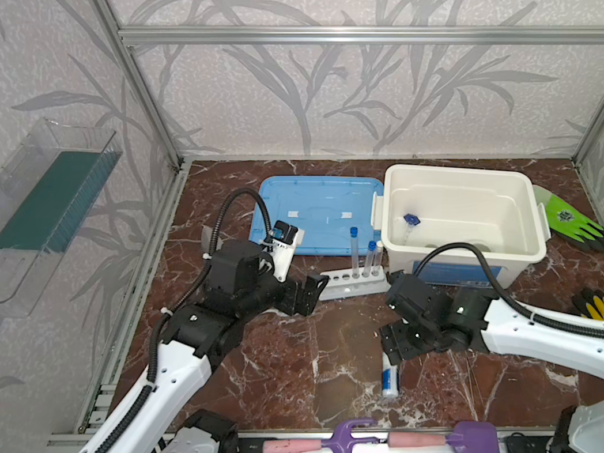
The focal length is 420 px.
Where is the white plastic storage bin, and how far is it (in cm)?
(420, 208), 108.7 cm
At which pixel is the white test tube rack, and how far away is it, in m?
(351, 282), 0.947 m
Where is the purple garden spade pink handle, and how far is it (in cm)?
(475, 443), 77.5 cm
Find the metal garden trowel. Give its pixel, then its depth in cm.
(206, 230), 110.8 cm
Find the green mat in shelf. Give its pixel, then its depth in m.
(66, 193), 0.672 m
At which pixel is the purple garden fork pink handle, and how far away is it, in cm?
(341, 442), 76.3 cm
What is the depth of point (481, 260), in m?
0.650
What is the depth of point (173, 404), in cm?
49.2
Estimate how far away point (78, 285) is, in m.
0.871
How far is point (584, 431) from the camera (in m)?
0.620
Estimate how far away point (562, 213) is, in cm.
110.5
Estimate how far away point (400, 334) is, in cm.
72.9
